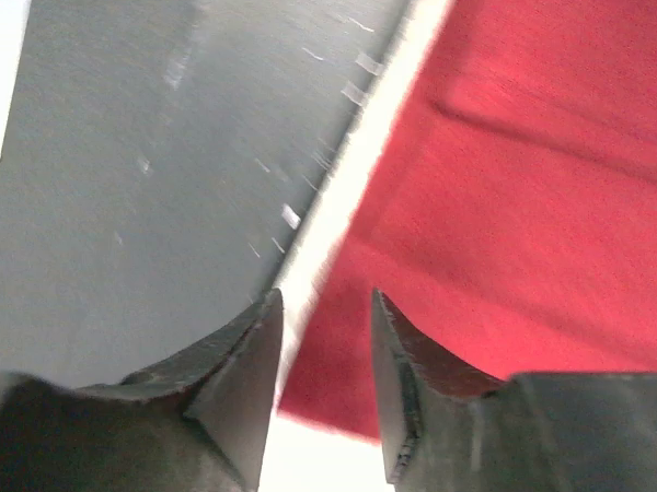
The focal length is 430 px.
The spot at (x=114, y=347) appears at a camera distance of 0.20m.
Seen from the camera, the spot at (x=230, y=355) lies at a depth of 0.09m.
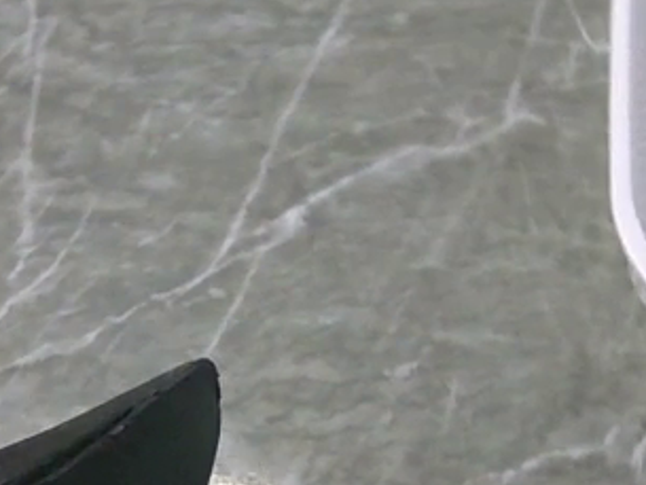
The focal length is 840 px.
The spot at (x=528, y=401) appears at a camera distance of 0.40m.
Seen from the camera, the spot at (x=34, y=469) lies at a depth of 0.10m.
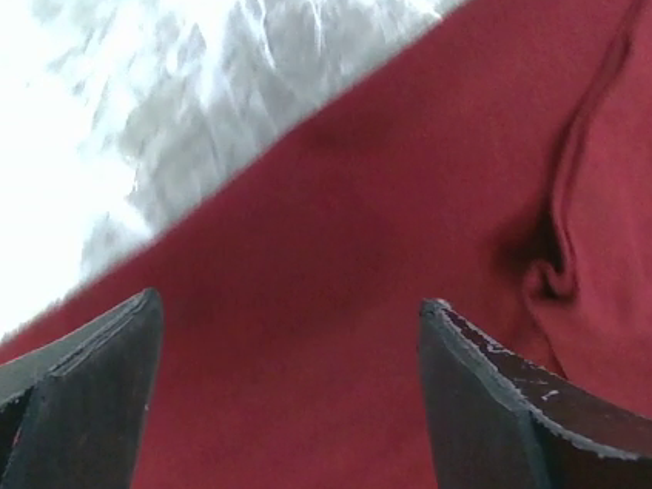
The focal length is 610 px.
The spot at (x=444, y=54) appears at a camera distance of 0.18m.
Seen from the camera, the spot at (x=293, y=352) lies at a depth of 0.18m.
